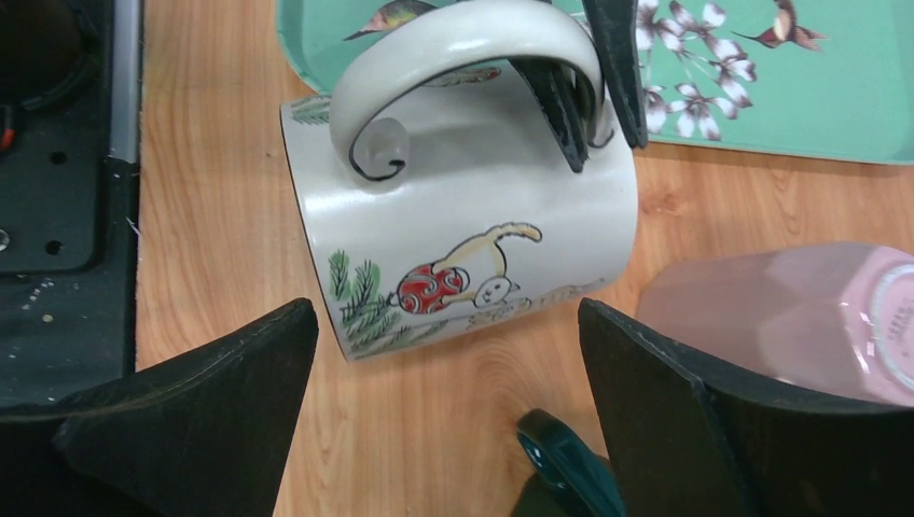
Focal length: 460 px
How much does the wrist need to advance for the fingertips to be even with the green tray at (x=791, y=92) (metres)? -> 0.209 metres.
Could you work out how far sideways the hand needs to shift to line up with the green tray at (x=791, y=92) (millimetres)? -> 239 millimetres right.
